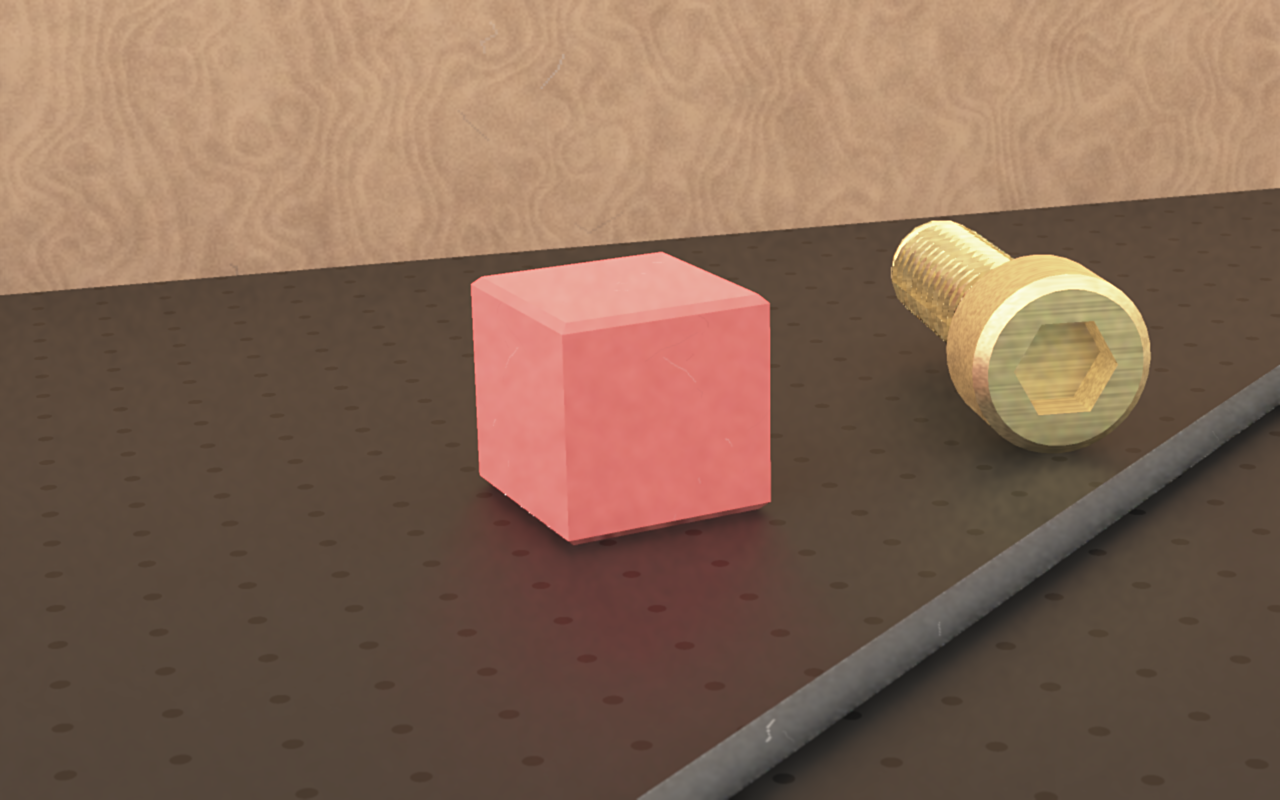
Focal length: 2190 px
- From the viewpoint of this shot, is the bolt at (1026,336) under 50 cm away?
- Yes
- Does the surface at (82,41) lie farther from the camera than the surface at (56,649)?
- Yes
- I want the depth gap: how far behind the surface at (174,474) is the surface at (1180,315), in centimetres?
- 8.3 cm
- What is the depth value of the block at (622,394), in centimetres?
- 32.8 cm
